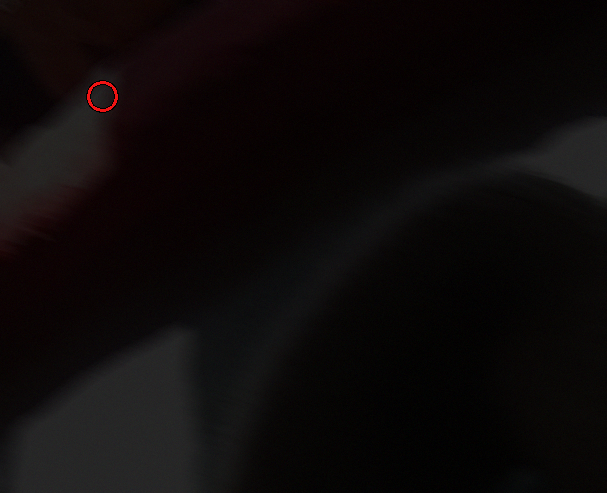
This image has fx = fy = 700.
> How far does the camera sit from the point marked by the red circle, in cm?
about 82.1 centimeters
